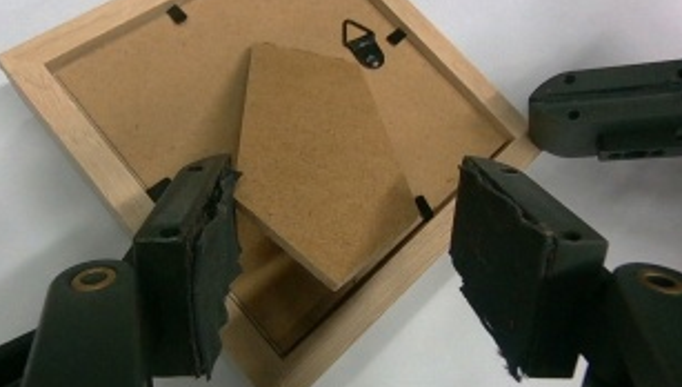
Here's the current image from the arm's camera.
depth order the surface at (407, 45) vs the surface at (385, 207) - farther: the surface at (407, 45)
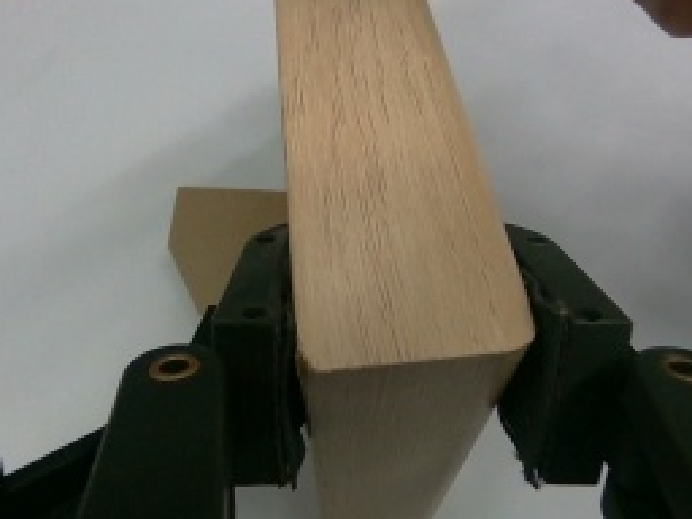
depth order the surface at (231, 112) vs the long pale wooden block at (396, 201) - farther: the surface at (231, 112)
